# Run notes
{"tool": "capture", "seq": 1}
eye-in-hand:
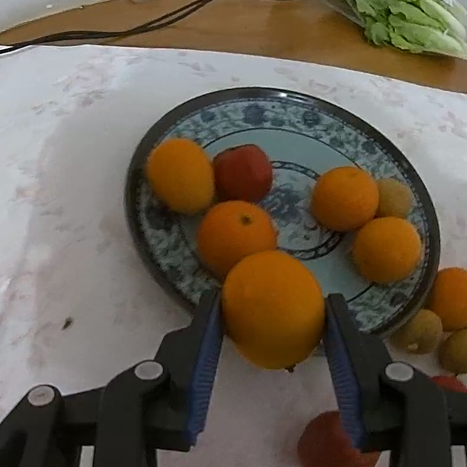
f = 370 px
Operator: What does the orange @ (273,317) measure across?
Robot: I'd put it at 0.031 meters.
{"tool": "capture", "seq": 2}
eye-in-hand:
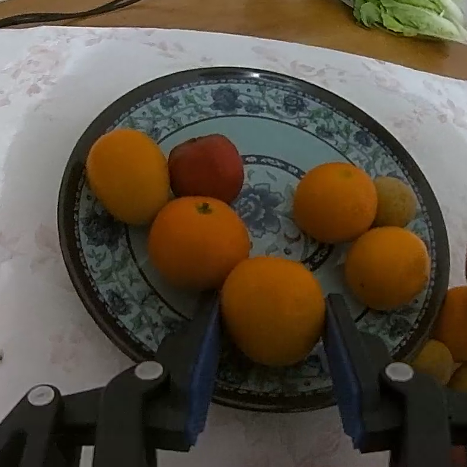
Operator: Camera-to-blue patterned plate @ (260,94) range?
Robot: Around 0.202 meters.
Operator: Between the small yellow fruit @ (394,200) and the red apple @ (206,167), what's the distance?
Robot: Roughly 0.083 meters.
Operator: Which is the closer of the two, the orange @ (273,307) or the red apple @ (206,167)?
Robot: The orange is closer.
